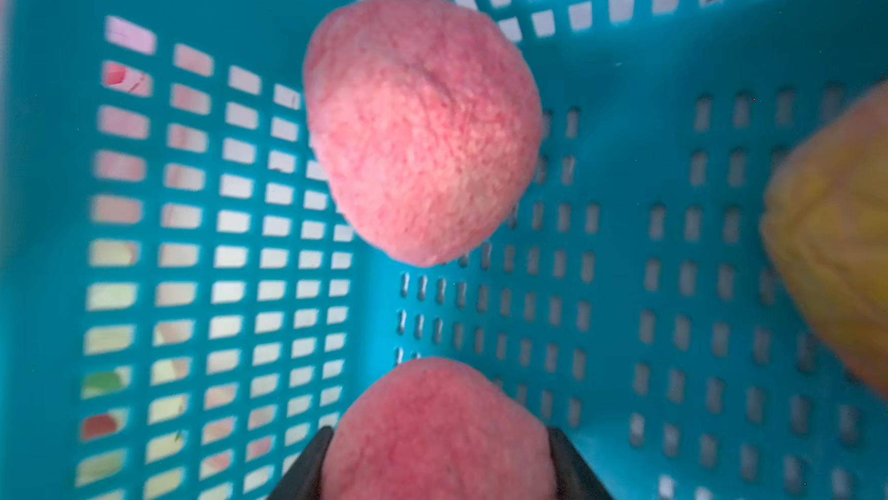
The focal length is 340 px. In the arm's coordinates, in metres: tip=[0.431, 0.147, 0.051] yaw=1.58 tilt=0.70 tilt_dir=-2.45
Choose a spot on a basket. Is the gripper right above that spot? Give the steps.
Basket: at (685, 319)
Going straight down, the gripper lands at: (440, 447)
Error right in the image: about 0.062 m
Error up in the image: about 0.032 m
Image right, in the arm's axes = (cos(yaw), sin(yaw)) = (cos(1.58), sin(1.58)) = (-0.009, 1.000)
Image up, in the arm's axes = (-sin(yaw), cos(yaw)) = (-1.000, -0.009)
Move = error right * image right + error up * image up = 0.062 * (-0.009, 1.000) + 0.032 * (-1.000, -0.009) = (-0.033, 0.062) m
Goal = tip + move = (0.431, 0.147) + (-0.033, 0.062) = (0.398, 0.209) m
Distance to move = sqrt((-0.033)^2 + 0.062^2) = 0.070 m
Lined up (within 0.02 m)? 0.070 >= 0.02, so no
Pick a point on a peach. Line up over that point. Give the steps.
Peach: at (437, 476)
Going straight down, the gripper lands at: (440, 447)
Error right in the image: about 0.012 m
Error up in the image: about 0.007 m (measured parallel to the ground, though from here the point appears below the landing spot)
Image right, in the arm's axes = (cos(yaw), sin(yaw)) = (cos(1.58), sin(1.58)) = (-0.009, 1.000)
Image up, in the arm's axes = (-sin(yaw), cos(yaw)) = (-1.000, -0.009)
Move = error right * image right + error up * image up = 0.012 * (-0.009, 1.000) + 0.007 * (-1.000, -0.009) = (-0.007, 0.012) m
Goal = tip + move = (0.431, 0.147) + (-0.007, 0.012) = (0.424, 0.159) m
Distance to move = sqrt((-0.007)^2 + 0.012^2) = 0.014 m
Already lined up (within 0.02 m)? 0.014 < 0.02, so yes
